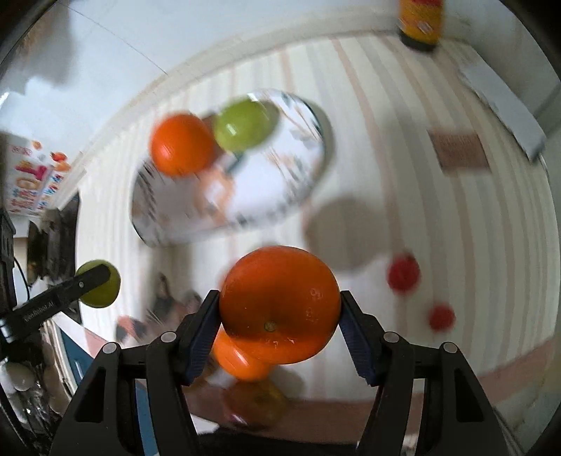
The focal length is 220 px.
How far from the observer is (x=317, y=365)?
0.188 m

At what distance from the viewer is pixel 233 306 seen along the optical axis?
0.094 meters

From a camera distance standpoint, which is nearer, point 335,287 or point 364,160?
point 335,287

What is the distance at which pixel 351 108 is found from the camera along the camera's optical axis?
19.8 centimetres

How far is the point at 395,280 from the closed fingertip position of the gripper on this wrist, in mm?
107

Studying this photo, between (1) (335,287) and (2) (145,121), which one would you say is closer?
(1) (335,287)

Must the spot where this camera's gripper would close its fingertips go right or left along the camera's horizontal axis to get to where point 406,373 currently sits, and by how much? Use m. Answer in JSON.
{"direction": "right", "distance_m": 0.039}

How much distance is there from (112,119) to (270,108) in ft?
1.274

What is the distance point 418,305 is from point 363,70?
27.6 centimetres

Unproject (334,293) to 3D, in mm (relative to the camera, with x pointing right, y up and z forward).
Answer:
(26, -26, 96)

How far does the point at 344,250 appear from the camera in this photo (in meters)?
0.191

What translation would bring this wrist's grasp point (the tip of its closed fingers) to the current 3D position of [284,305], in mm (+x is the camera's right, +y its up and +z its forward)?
(1, 8, -40)

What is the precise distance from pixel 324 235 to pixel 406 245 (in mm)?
78

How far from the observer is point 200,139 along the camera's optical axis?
189 mm

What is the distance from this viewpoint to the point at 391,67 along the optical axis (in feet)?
0.600

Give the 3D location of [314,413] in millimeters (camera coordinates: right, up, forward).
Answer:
(39, -195, 180)

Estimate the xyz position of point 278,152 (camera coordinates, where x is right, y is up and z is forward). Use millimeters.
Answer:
(0, 89, 212)

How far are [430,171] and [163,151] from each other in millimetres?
268

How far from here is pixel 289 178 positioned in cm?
20.5

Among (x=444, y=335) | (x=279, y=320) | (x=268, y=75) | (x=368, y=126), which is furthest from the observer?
(x=268, y=75)

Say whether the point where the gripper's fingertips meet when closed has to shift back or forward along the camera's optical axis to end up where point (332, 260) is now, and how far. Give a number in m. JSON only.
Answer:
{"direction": "forward", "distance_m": 0.065}

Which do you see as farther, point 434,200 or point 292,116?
point 292,116

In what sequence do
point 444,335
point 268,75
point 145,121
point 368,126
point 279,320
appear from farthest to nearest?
1. point 145,121
2. point 268,75
3. point 368,126
4. point 444,335
5. point 279,320

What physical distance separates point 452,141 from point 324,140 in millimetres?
147

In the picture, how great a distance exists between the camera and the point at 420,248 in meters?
0.167

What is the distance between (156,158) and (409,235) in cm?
26.1

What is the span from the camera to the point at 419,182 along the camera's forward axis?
0.562 feet
